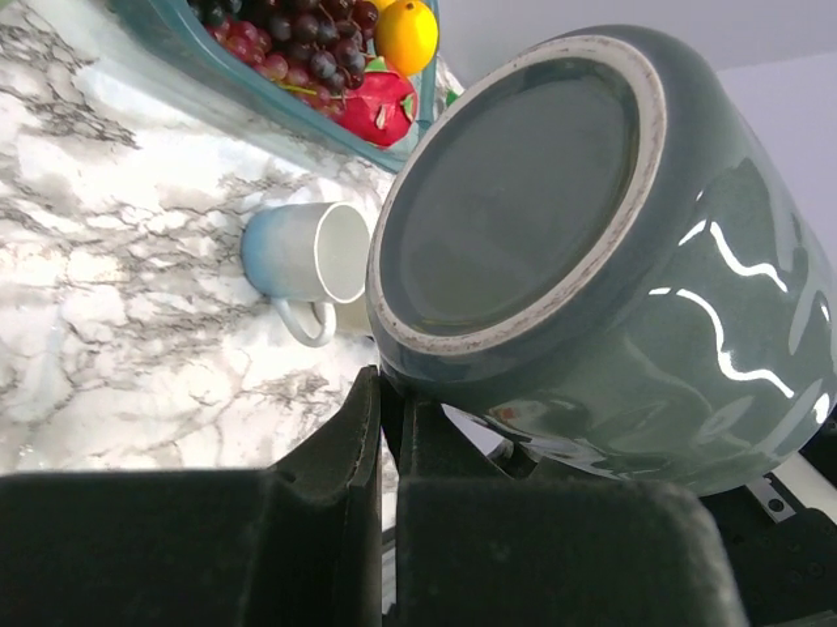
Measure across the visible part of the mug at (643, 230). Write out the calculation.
True size ≈ 8.6 cm
Opposite edges: (538, 453), (716, 77)
Size in pixels = √((716 − 538)² + (453 − 77)²) = 416 px
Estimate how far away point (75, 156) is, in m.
0.326
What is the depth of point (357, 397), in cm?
11.9
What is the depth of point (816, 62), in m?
0.696
